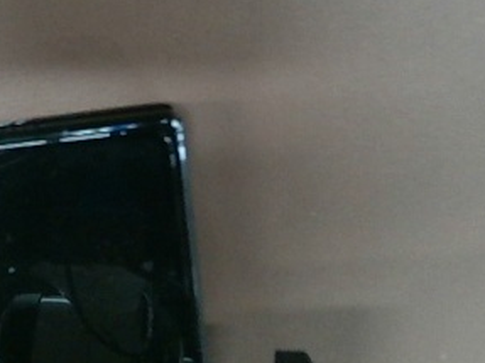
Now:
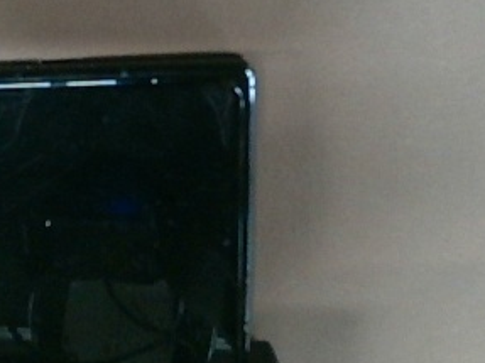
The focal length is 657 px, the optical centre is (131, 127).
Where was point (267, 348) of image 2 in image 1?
on the gripper
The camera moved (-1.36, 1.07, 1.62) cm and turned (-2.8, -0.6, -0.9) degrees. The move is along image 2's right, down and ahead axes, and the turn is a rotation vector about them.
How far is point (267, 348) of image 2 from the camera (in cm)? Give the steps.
In image 1: it moves with the camera, so can't triangulate
Depth ≈ 14.2 cm
